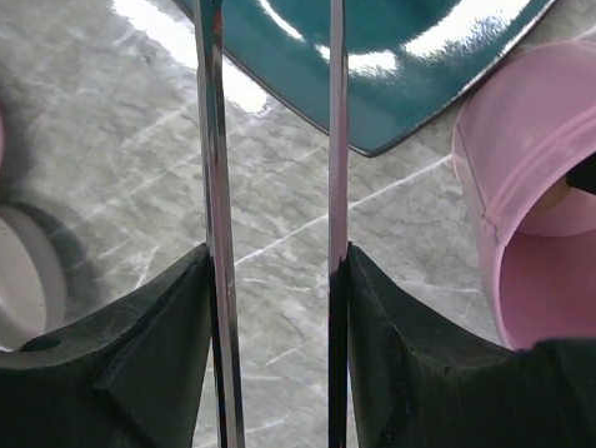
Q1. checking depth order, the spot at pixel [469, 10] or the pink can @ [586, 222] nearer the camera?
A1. the spot at pixel [469, 10]

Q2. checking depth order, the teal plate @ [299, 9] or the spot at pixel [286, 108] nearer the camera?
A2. the teal plate @ [299, 9]

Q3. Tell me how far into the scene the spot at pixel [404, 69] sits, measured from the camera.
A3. about 24.5 cm

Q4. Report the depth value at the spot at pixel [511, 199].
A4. about 13.1 cm

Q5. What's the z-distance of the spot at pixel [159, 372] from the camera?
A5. about 9.0 cm

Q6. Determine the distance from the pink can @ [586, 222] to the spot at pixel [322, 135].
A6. about 15.2 cm

